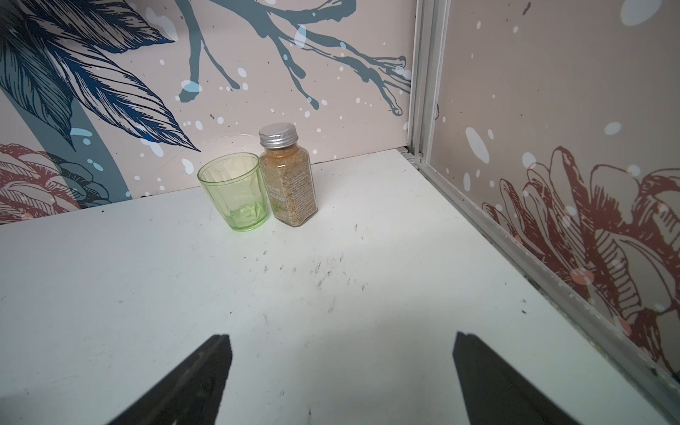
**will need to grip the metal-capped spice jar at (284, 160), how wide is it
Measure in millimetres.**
58 millimetres

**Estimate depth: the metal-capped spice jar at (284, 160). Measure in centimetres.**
27.1 centimetres

